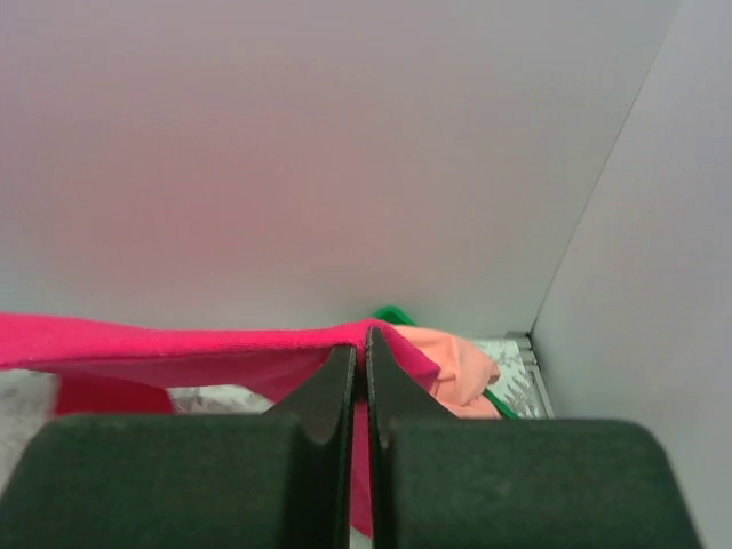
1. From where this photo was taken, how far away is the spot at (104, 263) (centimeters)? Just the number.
67.5
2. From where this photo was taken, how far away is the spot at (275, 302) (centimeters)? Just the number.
74.2
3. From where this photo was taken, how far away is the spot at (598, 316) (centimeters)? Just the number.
59.6
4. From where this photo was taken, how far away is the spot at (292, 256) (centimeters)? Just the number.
67.4
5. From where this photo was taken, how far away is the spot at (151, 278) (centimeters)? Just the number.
69.9
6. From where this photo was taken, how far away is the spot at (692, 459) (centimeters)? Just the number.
43.5
